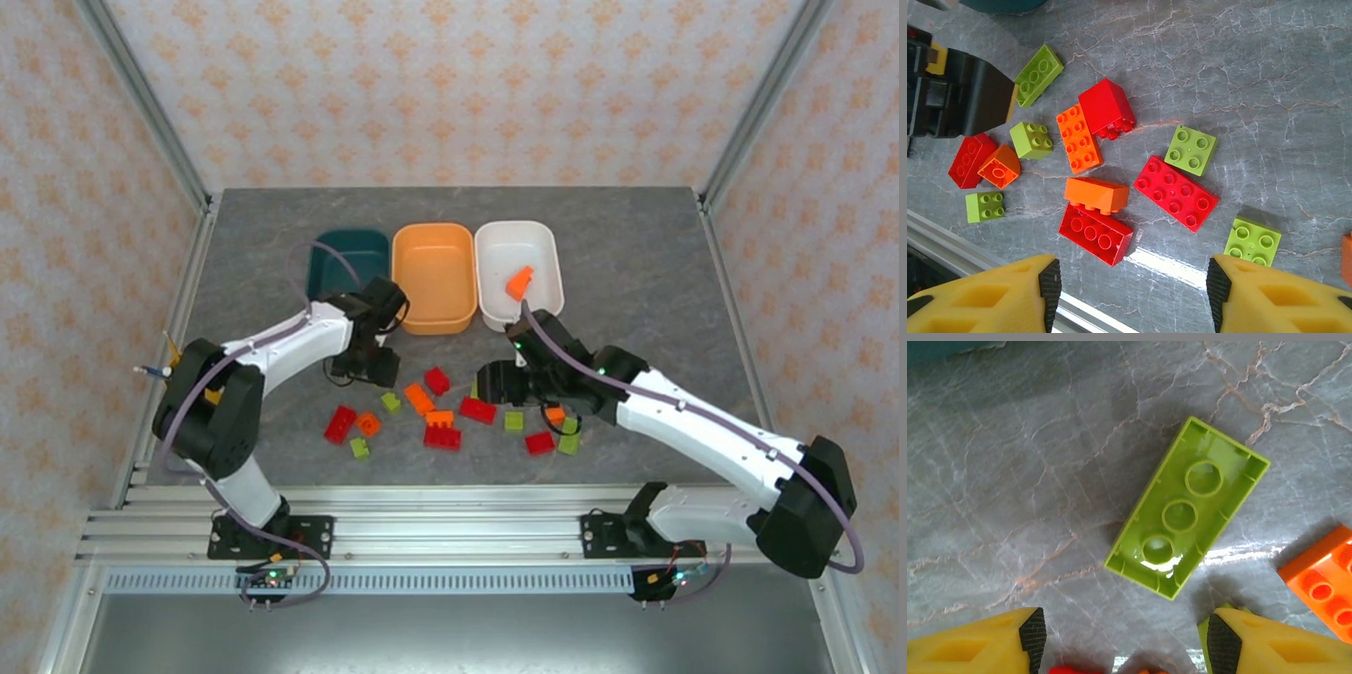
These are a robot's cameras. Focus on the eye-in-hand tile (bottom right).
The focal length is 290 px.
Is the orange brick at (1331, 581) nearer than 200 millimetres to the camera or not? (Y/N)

Y

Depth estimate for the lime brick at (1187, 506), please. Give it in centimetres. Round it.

11 centimetres

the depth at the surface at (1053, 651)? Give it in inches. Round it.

6 inches

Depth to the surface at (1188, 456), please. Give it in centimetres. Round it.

10 centimetres

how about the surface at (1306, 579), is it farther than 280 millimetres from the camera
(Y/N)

N

